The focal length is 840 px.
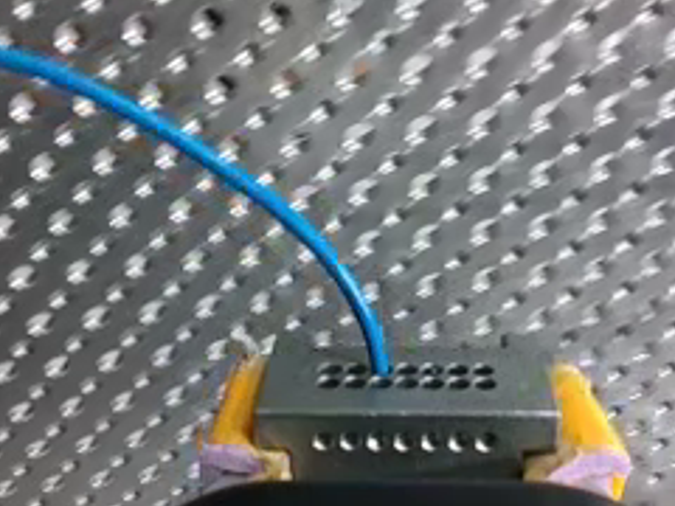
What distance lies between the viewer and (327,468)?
0.403 ft

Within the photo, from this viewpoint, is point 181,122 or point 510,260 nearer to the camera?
point 181,122

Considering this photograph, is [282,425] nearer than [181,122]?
Yes

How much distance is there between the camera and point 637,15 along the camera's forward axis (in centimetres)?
24.8

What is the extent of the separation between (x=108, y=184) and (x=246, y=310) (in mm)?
66

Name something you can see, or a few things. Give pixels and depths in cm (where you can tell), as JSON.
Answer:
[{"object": "blue cable", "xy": [147, 119]}, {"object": "perforated table", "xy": [586, 88], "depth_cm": 26.1}, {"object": "connector", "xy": [409, 397], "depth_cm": 11.9}]

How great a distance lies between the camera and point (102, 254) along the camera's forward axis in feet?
0.97

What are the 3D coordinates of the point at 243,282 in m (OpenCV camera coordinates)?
(-0.033, 0.011, 0.303)

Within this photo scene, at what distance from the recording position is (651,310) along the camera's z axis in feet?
1.01

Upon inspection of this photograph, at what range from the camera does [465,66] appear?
25.8cm

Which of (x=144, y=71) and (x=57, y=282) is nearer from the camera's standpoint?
(x=144, y=71)

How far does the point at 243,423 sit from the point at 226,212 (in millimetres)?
170

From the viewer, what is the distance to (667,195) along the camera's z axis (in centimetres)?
28.0

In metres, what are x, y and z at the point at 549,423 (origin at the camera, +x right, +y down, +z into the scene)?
(0.029, 0.023, 0.114)

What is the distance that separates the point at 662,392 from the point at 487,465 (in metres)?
0.23

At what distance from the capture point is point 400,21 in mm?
251

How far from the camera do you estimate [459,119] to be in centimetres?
26.7
